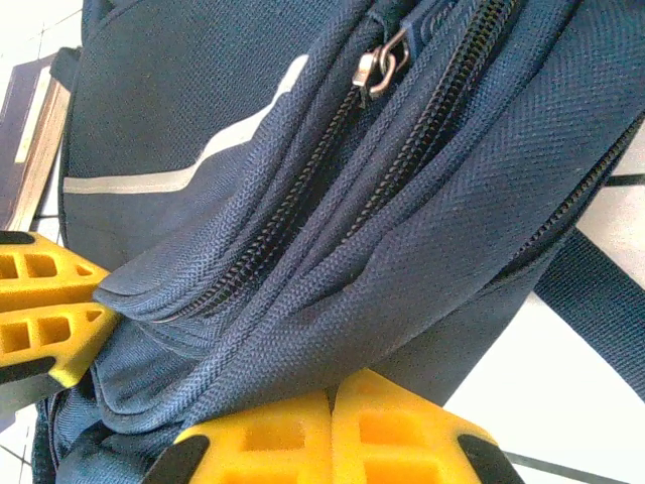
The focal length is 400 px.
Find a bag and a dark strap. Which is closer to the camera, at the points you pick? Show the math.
Bag: at (328, 227), depth ≈ 7.7 cm
Dark strap: at (586, 287), depth ≈ 13.1 cm
Comparison: 7.7 < 13.1
Answer: bag
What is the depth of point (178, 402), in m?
0.08
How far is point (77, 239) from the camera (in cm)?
21.5
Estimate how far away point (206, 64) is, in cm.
16.2
